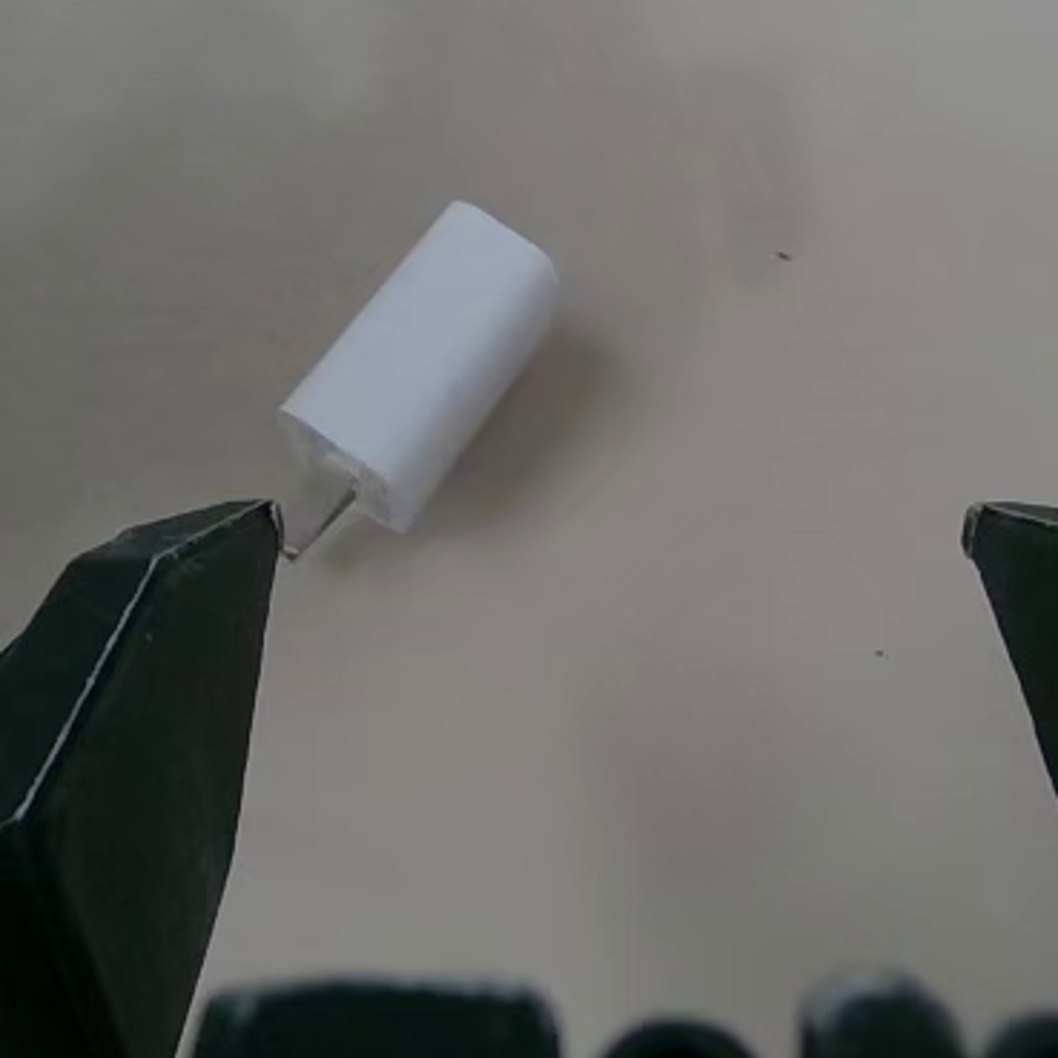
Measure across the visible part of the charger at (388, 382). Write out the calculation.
Physical span ~ 2.7 cm
Edge pixels: (334, 341), (469, 443)
Span in pixels = sqrt((469 - 334)**2 + (443 - 341)**2) = 169 px
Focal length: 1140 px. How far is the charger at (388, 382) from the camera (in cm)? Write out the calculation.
Depth = focal length * physical span / span in pixels = 1140 * 2.7 / 169 = 18.2 cm
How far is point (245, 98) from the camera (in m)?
0.228
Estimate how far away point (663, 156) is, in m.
0.236
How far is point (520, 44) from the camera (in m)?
0.240
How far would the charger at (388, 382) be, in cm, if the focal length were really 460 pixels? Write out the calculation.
Depth = focal length * physical span / span in pixels = 460 * 2.7 / 169 = 7.3 cm
